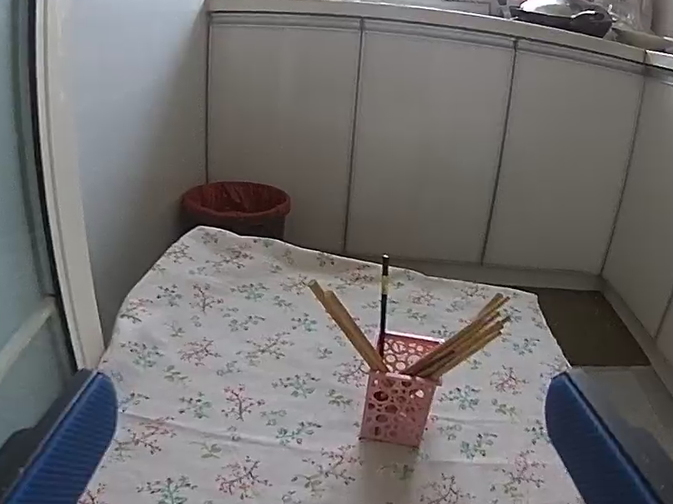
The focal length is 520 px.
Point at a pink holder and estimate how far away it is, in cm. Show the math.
Pixel: (395, 414)
Endpoints: (367, 383), (434, 394)
Size in the image = sqrt((434 - 367)**2 + (394 - 383)**2) = 68 px
True size ~ 6.8 cm
Depth = focal length * true size / size in the image = 520 * 6.8 / 68 = 52.0 cm
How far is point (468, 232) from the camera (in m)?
1.42
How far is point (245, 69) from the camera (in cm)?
127.2
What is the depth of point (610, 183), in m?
1.33
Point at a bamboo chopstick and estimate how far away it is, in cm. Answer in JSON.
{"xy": [326, 297], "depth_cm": 43.6}
